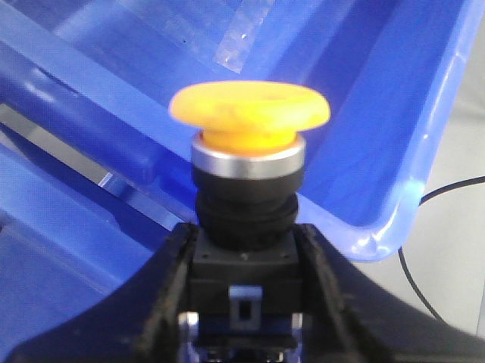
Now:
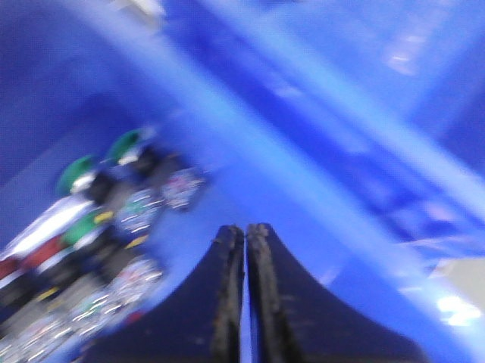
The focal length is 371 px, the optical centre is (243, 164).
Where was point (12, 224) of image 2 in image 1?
out of view
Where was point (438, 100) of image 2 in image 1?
hidden
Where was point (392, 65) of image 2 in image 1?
[218, 63]
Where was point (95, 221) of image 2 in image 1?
out of view
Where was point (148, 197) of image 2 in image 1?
out of view
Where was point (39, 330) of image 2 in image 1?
out of view
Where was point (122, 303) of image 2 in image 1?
out of view
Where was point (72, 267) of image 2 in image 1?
out of view
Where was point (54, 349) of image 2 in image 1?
out of view
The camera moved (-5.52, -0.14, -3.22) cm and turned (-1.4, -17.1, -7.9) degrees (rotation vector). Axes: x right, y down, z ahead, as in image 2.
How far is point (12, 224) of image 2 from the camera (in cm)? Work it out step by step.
Match in image 1: out of view, so can't triangulate
Depth by eye ≈ 31.4 cm
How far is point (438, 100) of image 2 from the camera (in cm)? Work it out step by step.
Match in image 1: hidden, so can't triangulate
Depth by eye ≈ 37.7 cm
